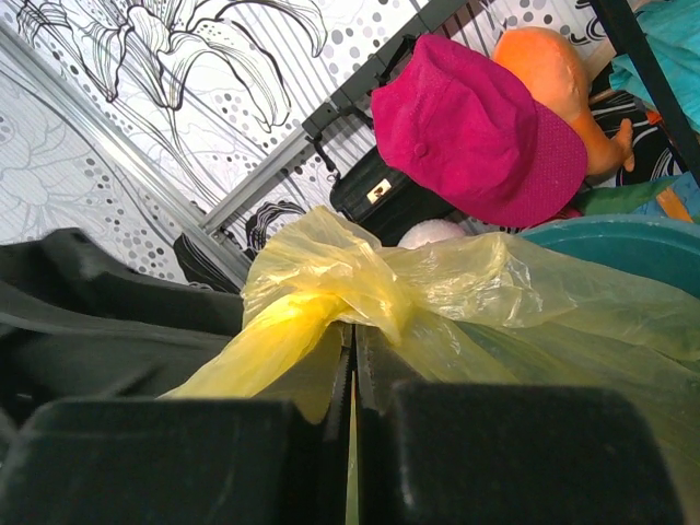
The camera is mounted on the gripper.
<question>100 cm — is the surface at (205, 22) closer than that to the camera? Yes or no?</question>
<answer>Yes.</answer>
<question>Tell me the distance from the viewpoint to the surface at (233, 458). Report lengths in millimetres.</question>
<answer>~32 mm.</answer>
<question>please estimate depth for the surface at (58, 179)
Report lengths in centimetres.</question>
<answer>~74.8 cm.</answer>
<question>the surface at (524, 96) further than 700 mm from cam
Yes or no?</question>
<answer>No.</answer>
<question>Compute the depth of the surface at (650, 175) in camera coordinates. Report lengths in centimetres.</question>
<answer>~55.7 cm.</answer>
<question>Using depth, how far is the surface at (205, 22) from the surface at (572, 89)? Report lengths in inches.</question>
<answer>~20.7 in.</answer>
